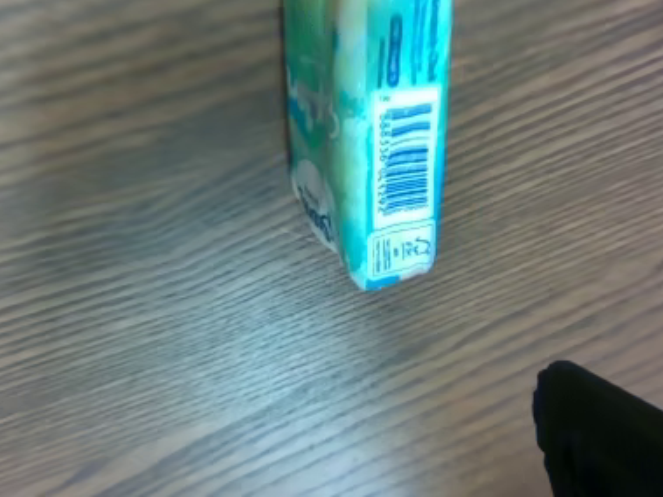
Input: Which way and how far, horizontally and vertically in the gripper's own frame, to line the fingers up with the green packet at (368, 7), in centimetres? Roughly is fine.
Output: right 2 centimeters, then up 5 centimeters
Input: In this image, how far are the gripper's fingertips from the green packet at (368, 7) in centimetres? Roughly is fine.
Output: about 8 centimeters
